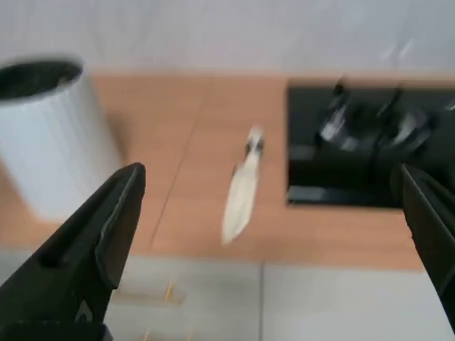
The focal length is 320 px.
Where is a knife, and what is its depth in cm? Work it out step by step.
Pixel: (241, 194)
Endpoints: (230, 183), (256, 189)
Apparent size = √((256 - 230)² + (189 - 183)²) = 27 px
Real size ≈ 4.0 cm
Distance from the camera = focal length × real size / apparent size = 320 × 4.0 / 27 = 47.4 cm
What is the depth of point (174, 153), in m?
0.570
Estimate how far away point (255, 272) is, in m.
0.445
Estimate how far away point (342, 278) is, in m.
0.425
